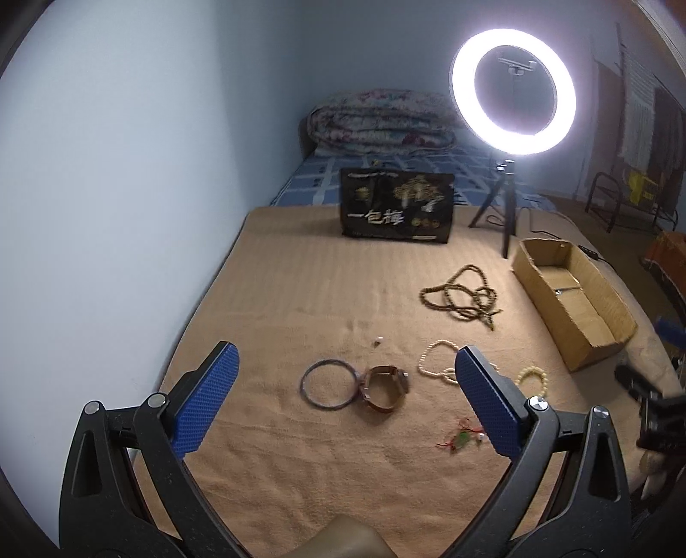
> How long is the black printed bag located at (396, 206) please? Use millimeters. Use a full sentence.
The maximum extent of the black printed bag located at (396, 206) is roughly 233 millimeters.
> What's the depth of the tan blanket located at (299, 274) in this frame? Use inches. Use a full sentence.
The tan blanket located at (299, 274) sits 18.6 inches from the camera.
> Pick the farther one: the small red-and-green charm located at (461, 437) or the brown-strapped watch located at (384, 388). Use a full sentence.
Between the small red-and-green charm located at (461, 437) and the brown-strapped watch located at (384, 388), the one lying at greater depth is the brown-strapped watch.
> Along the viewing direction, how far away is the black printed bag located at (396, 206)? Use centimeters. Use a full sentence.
Seen from the camera, the black printed bag located at (396, 206) lies at a depth of 51.7 centimeters.
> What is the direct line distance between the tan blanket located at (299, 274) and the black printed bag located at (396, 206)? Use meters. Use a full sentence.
The distance separating the tan blanket located at (299, 274) and the black printed bag located at (396, 206) is roughly 0.235 meters.
